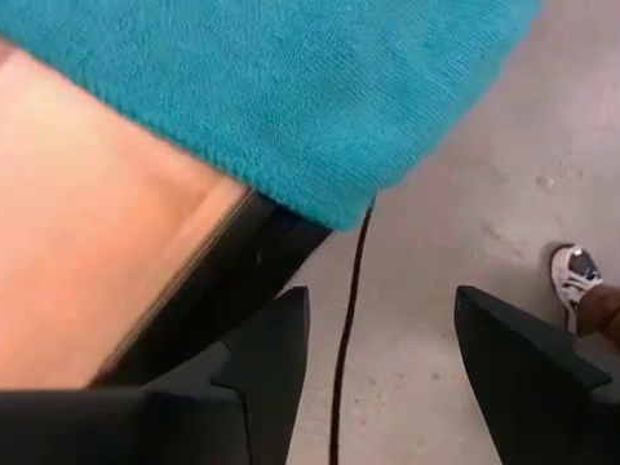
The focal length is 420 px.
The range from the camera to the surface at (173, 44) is 92mm.
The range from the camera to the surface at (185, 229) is 96mm.
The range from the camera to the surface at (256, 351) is 71mm.
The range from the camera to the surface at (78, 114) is 91mm.
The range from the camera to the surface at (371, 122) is 99mm.
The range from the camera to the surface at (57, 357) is 94mm.
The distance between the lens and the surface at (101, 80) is 90mm.
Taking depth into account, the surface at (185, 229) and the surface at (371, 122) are 49mm apart.
